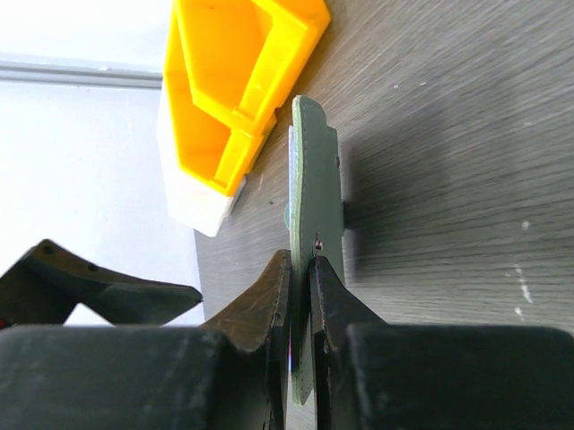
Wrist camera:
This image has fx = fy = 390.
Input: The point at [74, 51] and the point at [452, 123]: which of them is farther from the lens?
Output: point at [74, 51]
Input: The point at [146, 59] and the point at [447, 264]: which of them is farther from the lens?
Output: point at [146, 59]
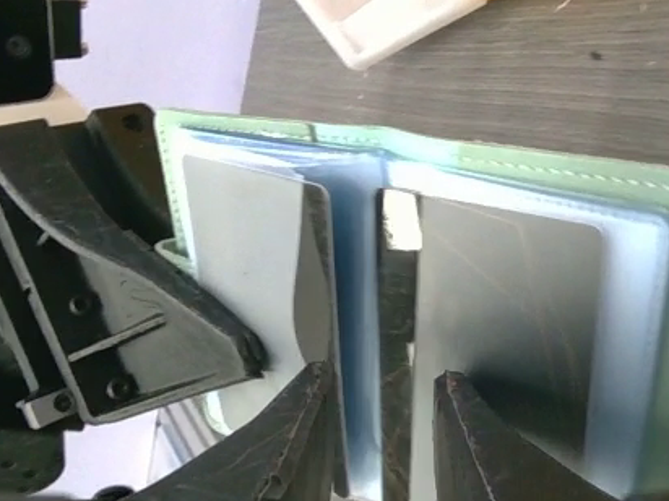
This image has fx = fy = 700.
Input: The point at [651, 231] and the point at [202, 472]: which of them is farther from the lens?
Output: point at [651, 231]
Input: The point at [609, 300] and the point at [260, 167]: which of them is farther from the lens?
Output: point at [260, 167]
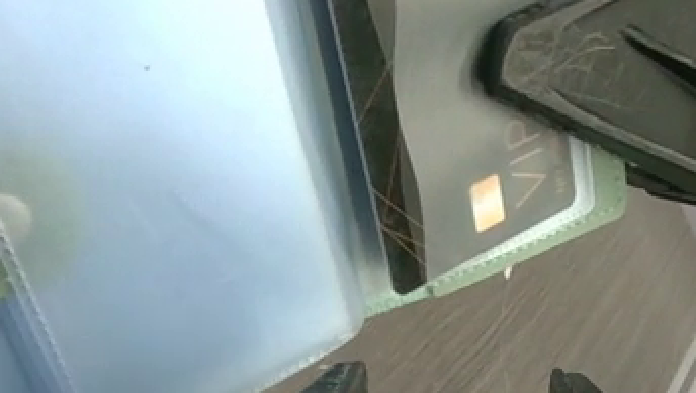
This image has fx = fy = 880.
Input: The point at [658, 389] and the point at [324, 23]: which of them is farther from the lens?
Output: point at [658, 389]
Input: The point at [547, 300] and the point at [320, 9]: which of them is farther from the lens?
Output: point at [547, 300]
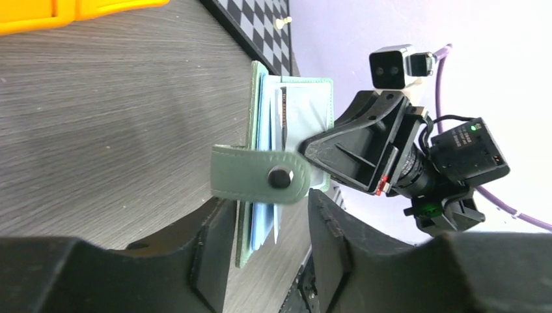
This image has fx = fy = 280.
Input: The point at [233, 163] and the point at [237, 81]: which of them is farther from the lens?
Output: point at [237, 81]
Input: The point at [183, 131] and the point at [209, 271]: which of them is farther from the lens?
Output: point at [183, 131]
